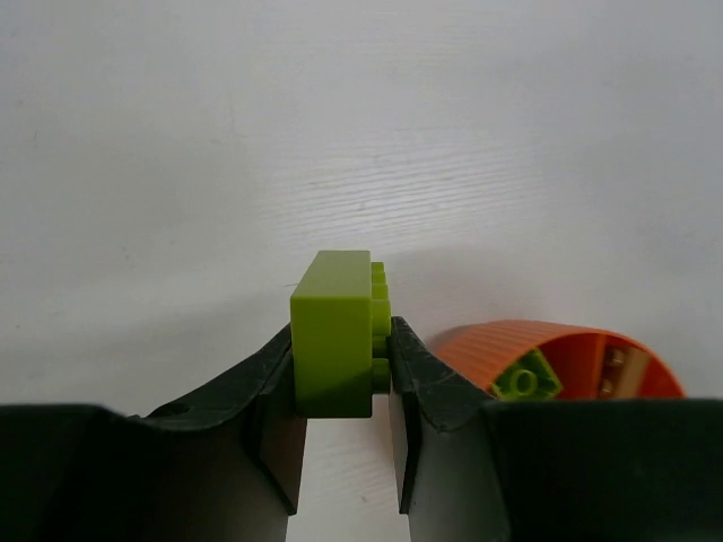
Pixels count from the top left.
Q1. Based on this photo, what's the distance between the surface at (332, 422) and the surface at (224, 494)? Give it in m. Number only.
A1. 0.23

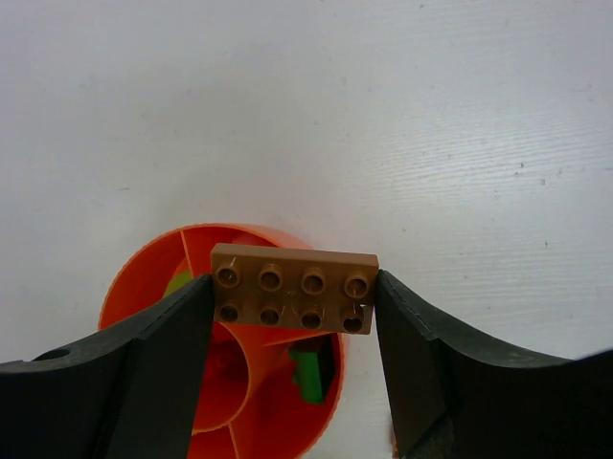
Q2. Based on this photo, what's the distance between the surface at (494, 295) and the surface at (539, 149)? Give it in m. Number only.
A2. 0.11

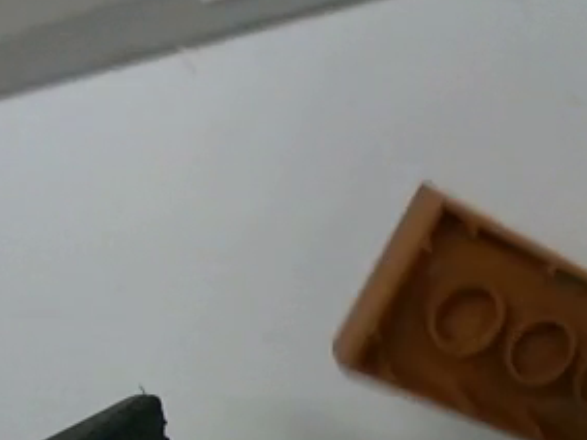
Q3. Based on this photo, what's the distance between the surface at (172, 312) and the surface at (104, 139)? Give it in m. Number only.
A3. 0.06

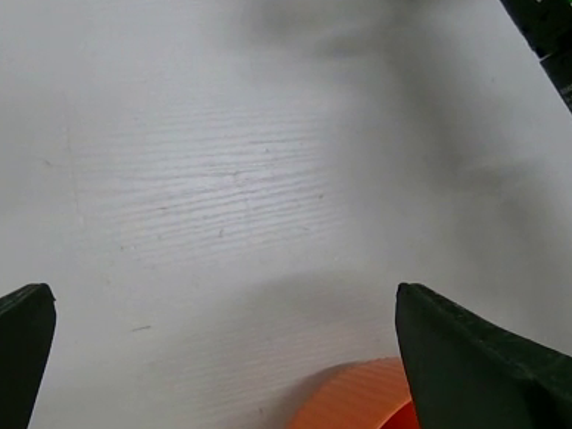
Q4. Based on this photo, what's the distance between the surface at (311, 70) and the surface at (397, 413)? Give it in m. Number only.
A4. 0.20

